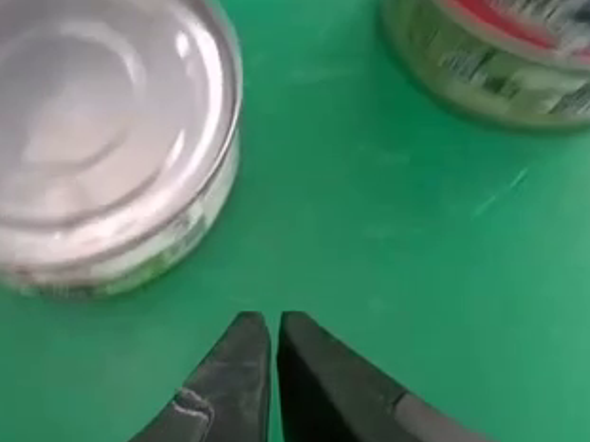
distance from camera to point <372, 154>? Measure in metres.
about 0.173 m
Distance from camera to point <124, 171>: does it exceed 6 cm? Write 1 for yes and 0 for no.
1
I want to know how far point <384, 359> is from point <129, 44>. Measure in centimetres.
about 9.6 cm
